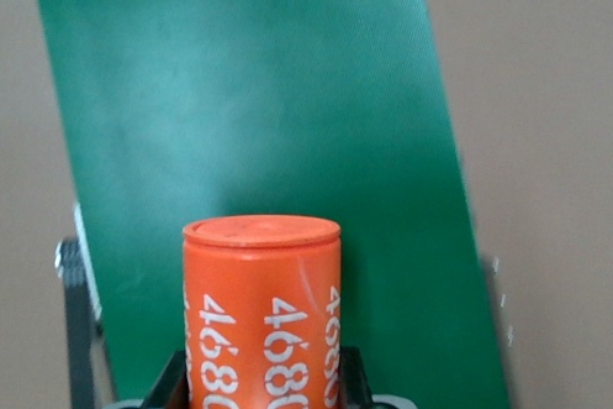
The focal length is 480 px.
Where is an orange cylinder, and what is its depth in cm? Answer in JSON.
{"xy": [263, 286], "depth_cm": 11.7}
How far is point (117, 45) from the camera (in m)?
0.185
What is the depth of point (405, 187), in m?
0.184
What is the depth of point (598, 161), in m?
0.258
